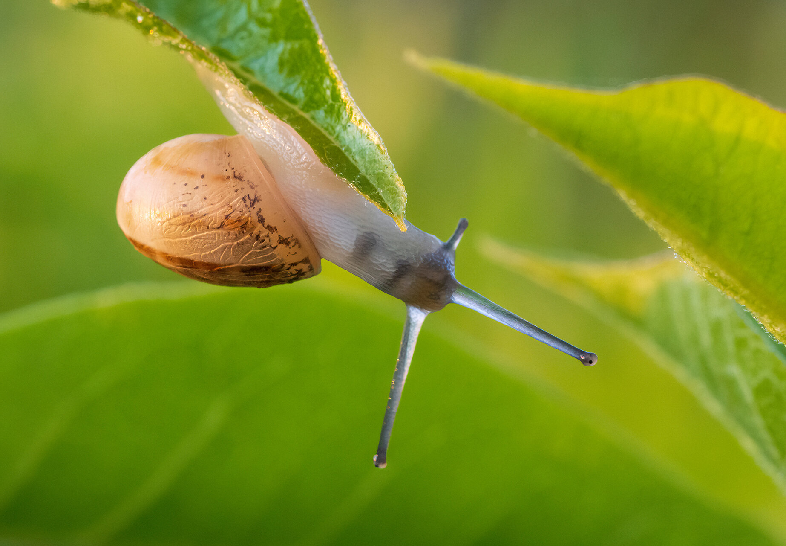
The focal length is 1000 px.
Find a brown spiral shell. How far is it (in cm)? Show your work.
Location: (214, 215)
Edge pixels: (128, 172), (320, 268)
Size in the image = sqrt((320 - 128)^2 + (268 - 172)^2) = 215 px
Real size ≈ 1.2 cm
Depth = focal length * real size / size in the image = 1000 * 1.2 / 215 = 5.6 cm
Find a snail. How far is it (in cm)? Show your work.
Location: (290, 226)
Edge pixels: (145, 155), (593, 364)
Size in the image = sqrt((593 - 145)^2 + (364 - 155)^2) = 494 px
Real size ≈ 2.9 cm
Depth = focal length * real size / size in the image = 1000 * 2.9 / 494 = 5.9 cm
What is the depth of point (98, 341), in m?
0.067
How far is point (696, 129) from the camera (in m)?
0.042
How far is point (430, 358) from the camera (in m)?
0.074
